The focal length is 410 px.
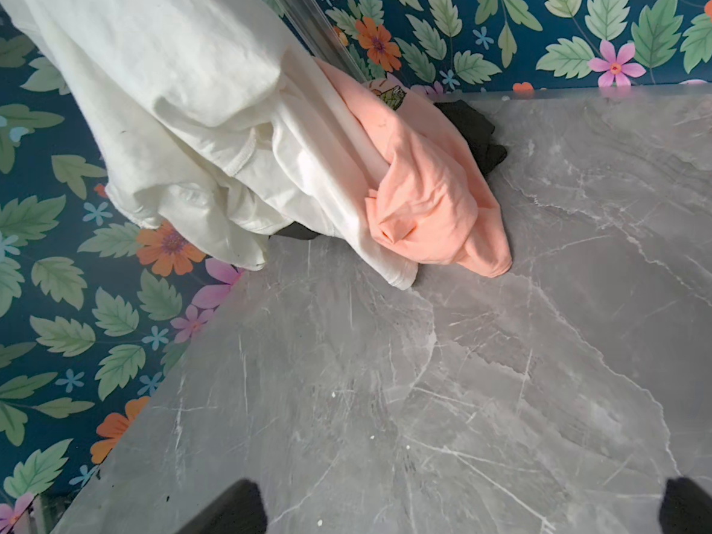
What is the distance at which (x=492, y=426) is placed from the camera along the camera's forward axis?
11.65 inches

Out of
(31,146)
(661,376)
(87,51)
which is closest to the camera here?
(661,376)

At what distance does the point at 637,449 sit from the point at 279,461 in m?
0.319

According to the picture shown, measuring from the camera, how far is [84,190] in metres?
0.605

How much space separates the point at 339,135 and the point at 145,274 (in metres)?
0.424

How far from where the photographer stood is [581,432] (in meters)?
0.252

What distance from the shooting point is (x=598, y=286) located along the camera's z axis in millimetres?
295

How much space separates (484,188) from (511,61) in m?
0.188

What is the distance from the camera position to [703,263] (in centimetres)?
25.0

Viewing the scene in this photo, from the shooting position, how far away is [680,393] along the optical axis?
223mm

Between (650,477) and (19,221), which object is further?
(19,221)

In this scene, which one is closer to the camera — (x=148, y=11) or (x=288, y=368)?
(x=148, y=11)

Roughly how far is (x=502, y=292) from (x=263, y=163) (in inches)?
9.23

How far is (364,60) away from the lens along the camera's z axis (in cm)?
67.8

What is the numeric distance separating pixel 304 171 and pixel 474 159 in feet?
0.632

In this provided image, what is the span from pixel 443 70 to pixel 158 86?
380 millimetres

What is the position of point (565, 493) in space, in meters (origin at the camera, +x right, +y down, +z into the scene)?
(0.137, 0.140, 0.241)

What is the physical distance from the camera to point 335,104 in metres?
0.344

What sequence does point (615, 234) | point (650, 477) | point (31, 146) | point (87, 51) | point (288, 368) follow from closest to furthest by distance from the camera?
point (650, 477) → point (615, 234) → point (87, 51) → point (288, 368) → point (31, 146)

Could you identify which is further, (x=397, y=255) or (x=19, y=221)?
(x=19, y=221)

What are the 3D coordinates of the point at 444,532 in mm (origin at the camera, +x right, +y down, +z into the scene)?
(64, 177, 282)

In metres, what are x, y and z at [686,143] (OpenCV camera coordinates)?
(0.297, -0.106, 0.306)

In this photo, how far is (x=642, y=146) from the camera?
1.093ft
